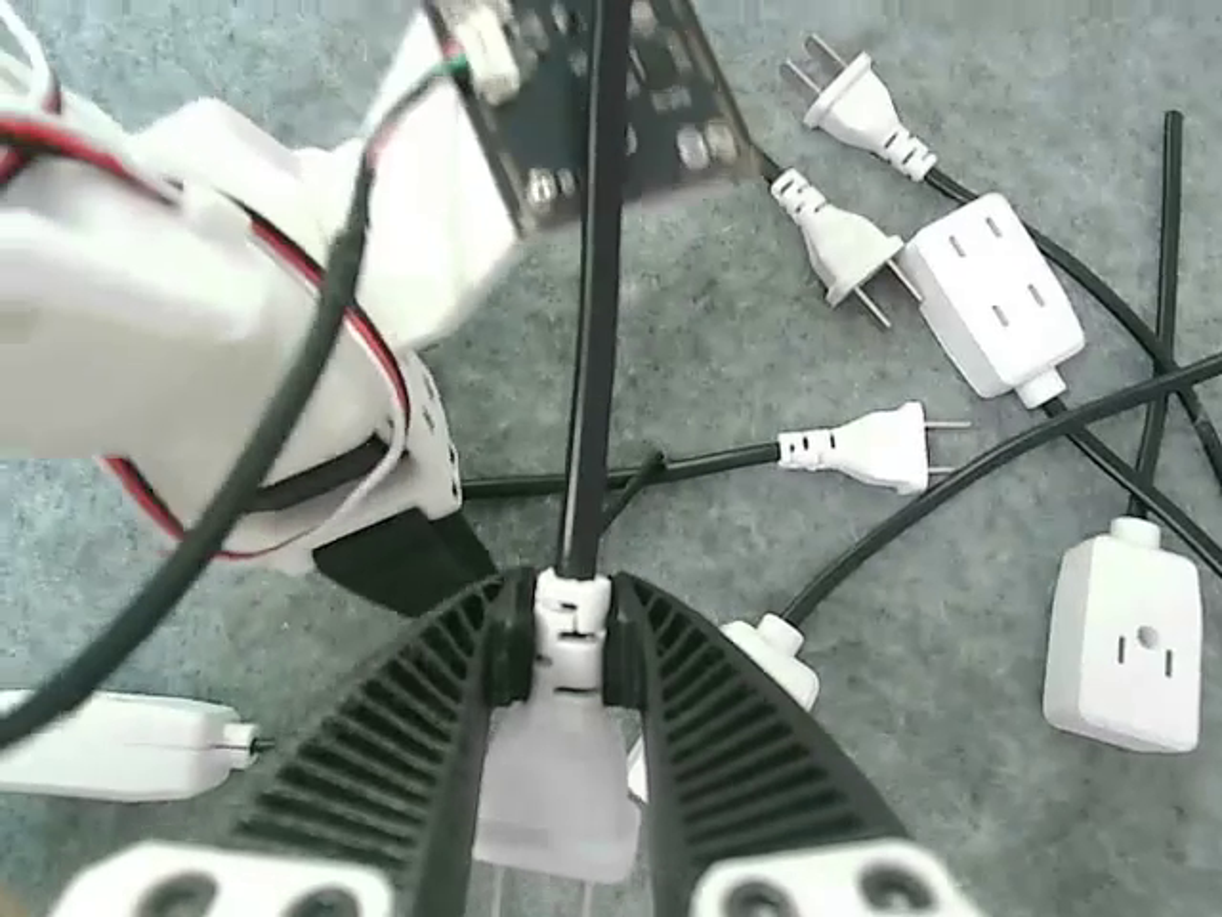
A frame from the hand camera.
Q: Before I go further, how long is the white multi-socket outlet at (991, 287), in mm? Answer in JSON.
A: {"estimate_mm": 58}
Q: Kindly provide the distance between the white multi-socket outlet at (991, 287) and the single white outlet at (1127, 640). [mm] Answer in JSON.
A: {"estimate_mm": 96}
Q: What's the depth to the single white outlet at (1127, 640), in mm? Answer in JSON.
A: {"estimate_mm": 213}
